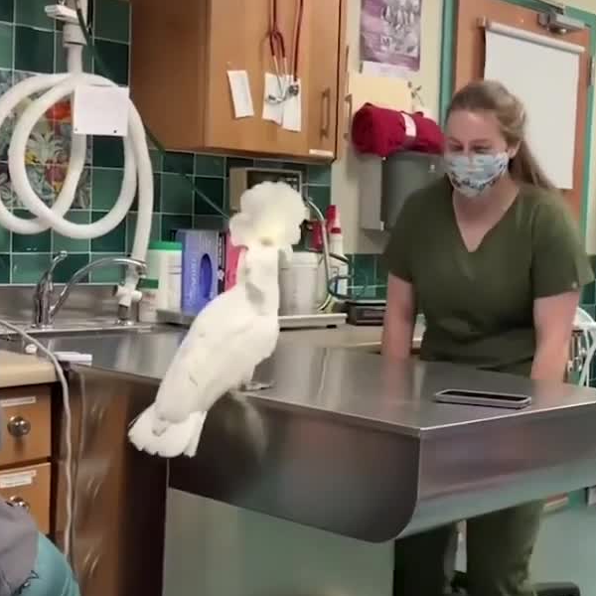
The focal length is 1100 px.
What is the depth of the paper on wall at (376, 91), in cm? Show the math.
Edge pixels: (348, 92), (411, 91)
Physical span ~ 20.4 cm
Span in the image = sqrt((411 - 348)**2 + (92 - 91)**2) = 63 px
Distance from the camera = focal length * physical span / span in the image = 1100 * 20.4 / 63 = 356.2 cm
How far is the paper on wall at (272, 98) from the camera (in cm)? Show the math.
Edge pixels: (274, 73), (271, 121)
Physical span ~ 12.6 cm
Span in the image = sqrt((274 - 271)**2 + (121 - 73)**2) = 48 px
Distance from the camera = focal length * physical span / span in the image = 1100 * 12.6 / 48 = 288.8 cm
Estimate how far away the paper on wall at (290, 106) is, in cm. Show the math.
Edge pixels: (293, 77), (291, 131)
Physical span ~ 14.4 cm
Span in the image = sqrt((293 - 291)**2 + (131 - 77)**2) = 54 px
Distance from the camera = focal length * physical span / span in the image = 1100 * 14.4 / 54 = 293.3 cm
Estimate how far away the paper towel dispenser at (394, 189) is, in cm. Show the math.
Edge pixels: (357, 173), (440, 173)
Physical span ~ 26.3 cm
Span in the image = 440 - 357 = 83 px
Distance from the camera = focal length * physical span / span in the image = 1100 * 26.3 / 83 = 348.6 cm
